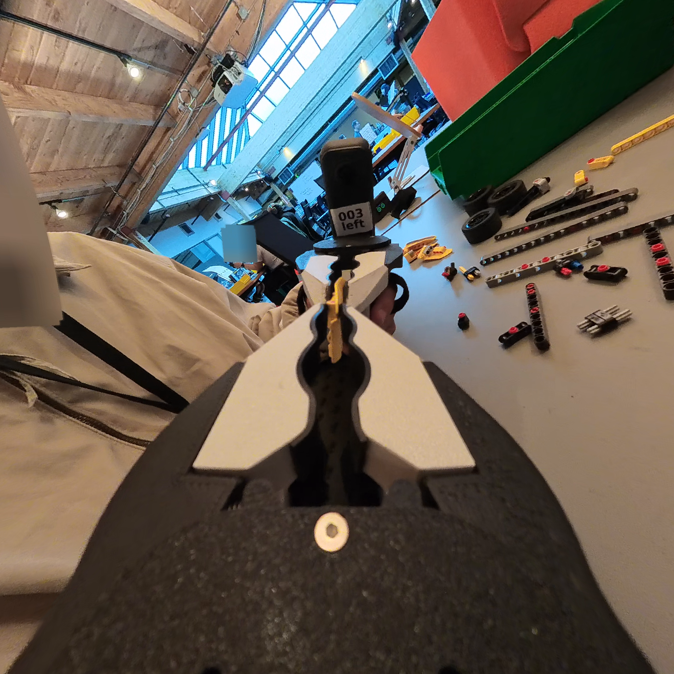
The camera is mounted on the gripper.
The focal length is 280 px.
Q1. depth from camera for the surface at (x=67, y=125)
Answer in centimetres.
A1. 329.1

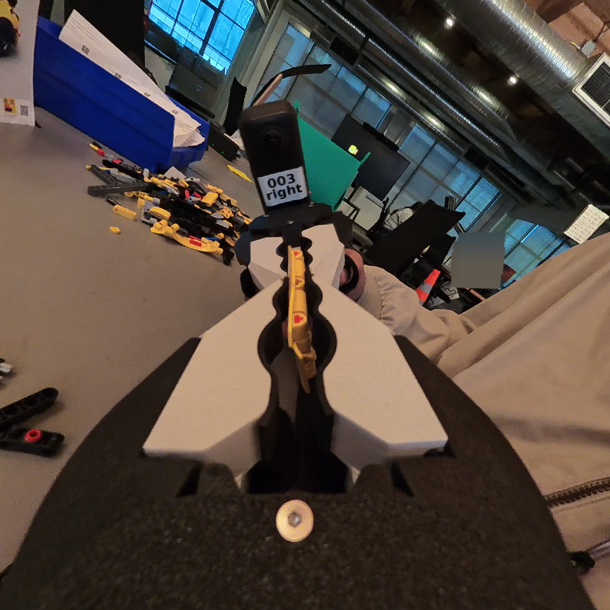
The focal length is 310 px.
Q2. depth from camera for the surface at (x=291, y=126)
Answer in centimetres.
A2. 23.4

